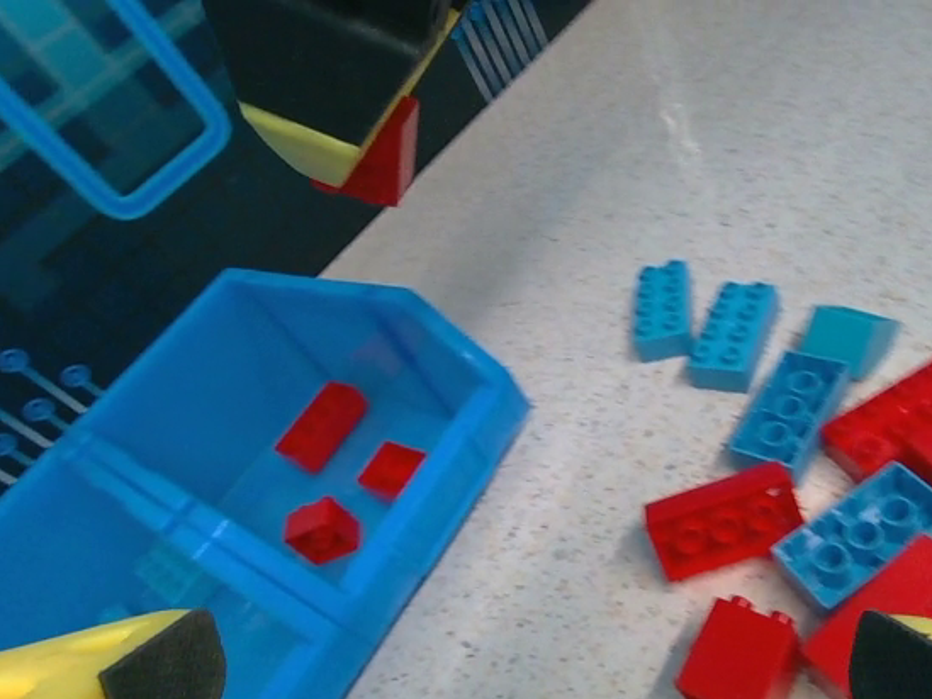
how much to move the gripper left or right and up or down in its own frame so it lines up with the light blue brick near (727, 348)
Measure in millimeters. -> Go 99 millimeters right and 58 millimeters down.
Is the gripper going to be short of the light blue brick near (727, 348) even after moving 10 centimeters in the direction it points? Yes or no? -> yes
